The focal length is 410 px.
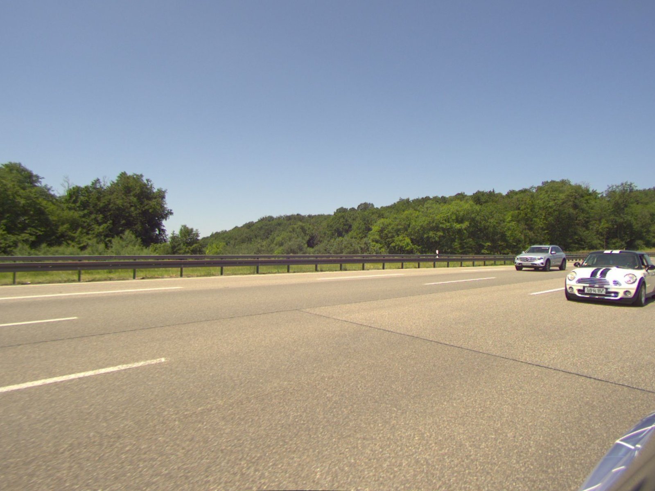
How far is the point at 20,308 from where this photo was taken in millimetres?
8317

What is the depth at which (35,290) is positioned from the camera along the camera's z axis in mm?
11396

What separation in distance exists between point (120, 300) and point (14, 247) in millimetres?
73237

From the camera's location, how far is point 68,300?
9.47 metres

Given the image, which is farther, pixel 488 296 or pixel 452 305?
pixel 488 296

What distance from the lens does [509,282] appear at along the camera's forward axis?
16379 millimetres

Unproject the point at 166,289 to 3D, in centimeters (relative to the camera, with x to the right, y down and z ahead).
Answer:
(-487, 129, 1201)

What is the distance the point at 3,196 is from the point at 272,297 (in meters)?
81.9

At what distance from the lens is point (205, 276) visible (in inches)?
687

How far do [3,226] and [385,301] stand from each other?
7927 cm

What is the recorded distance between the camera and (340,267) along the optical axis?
2442cm

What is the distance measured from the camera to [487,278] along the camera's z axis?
18.4 m

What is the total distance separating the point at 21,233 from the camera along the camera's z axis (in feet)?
224

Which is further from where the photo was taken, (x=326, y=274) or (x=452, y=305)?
(x=326, y=274)

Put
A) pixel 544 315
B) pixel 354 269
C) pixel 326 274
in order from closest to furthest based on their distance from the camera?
pixel 544 315 → pixel 326 274 → pixel 354 269

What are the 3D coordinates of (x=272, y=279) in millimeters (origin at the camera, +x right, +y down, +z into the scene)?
(-2207, 1311, 16071)

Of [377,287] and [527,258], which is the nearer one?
[377,287]

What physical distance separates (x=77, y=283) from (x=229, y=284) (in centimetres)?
522

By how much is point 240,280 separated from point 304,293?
445 cm

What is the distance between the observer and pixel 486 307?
9591 millimetres

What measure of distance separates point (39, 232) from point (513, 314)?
8208 centimetres

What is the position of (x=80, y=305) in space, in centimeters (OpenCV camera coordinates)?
(-562, 131, 895)

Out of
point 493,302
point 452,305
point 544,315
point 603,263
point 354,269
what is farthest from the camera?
point 354,269
